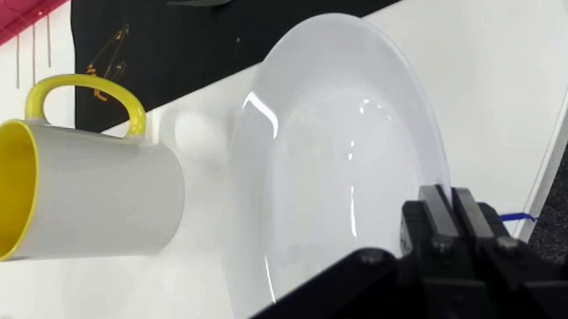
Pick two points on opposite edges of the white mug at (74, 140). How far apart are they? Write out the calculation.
True size ≈ 11.6 cm
Edge pixels: (72, 75), (80, 257)
Apparent size = √((80 - 72)² + (257 - 75)²) = 182 px
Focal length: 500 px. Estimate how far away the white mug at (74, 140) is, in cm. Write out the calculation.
Distance from the camera = focal length × true size / apparent size = 500 × 11.6 / 182 = 31.9 cm
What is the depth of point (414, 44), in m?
0.259
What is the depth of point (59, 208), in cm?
27.2
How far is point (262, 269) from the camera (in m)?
0.279
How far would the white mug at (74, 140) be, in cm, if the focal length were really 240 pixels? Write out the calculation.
Distance from the camera = focal length × true size / apparent size = 240 × 11.6 / 182 = 15.3 cm
